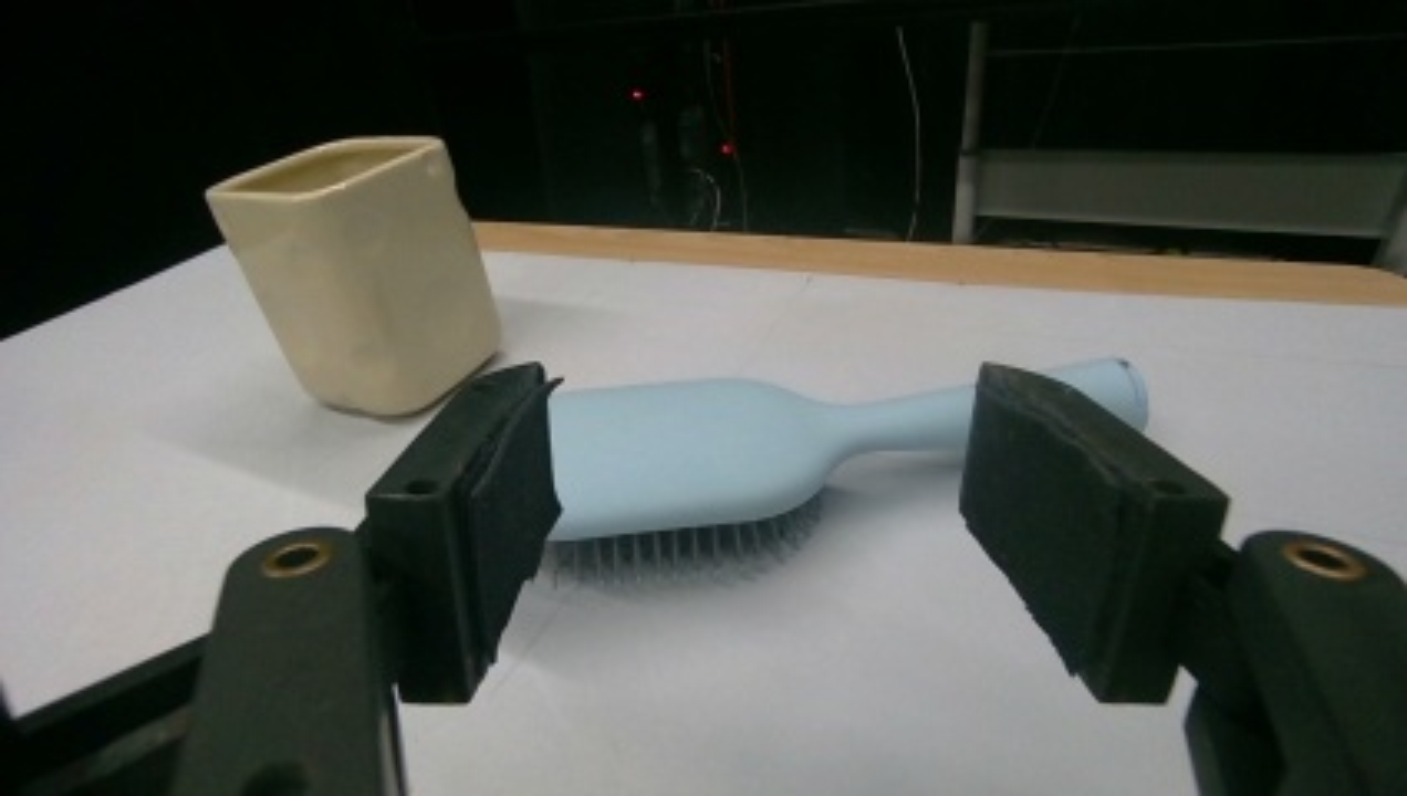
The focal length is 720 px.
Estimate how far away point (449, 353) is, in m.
0.333
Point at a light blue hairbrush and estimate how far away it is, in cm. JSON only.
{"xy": [695, 462], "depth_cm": 21.3}
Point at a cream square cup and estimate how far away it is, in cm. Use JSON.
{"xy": [343, 220], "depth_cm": 27.7}
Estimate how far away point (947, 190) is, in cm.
156.4
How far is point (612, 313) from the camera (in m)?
0.396
